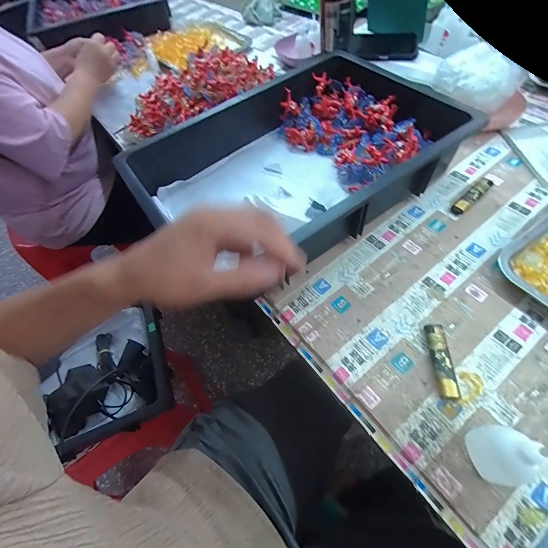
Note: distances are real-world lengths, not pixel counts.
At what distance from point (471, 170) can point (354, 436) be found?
78.1cm

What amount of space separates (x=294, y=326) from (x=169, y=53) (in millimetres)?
845

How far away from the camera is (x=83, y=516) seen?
20.9cm

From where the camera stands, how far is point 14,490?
0.595 ft

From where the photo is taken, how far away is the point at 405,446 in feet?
0.97

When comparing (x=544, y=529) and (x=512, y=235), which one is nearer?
(x=544, y=529)

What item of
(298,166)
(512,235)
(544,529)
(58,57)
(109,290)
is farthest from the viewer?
(58,57)

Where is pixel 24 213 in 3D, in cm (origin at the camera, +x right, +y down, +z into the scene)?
(-65.6, -16.0, 78.0)

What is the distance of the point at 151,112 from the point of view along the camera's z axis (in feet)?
1.88

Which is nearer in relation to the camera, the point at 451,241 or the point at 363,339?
the point at 363,339

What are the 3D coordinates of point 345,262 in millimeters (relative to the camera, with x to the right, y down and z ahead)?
(100, -17, 413)

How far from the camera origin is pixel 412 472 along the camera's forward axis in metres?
0.29

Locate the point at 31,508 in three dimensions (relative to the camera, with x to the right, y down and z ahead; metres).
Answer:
(-0.152, 0.147, 0.187)

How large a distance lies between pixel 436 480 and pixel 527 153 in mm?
501

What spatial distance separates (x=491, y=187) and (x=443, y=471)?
395 millimetres

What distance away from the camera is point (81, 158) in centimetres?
77.2

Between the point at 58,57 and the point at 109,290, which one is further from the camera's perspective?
the point at 58,57

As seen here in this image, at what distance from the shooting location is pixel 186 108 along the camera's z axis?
0.58 m

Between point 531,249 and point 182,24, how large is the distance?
1308mm

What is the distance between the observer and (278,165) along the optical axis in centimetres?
50.9

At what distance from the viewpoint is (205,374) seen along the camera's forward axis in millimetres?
1069

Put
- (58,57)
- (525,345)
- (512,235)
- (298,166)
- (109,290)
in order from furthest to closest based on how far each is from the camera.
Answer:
(58,57)
(298,166)
(512,235)
(525,345)
(109,290)

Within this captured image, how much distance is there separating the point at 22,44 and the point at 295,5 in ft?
2.53
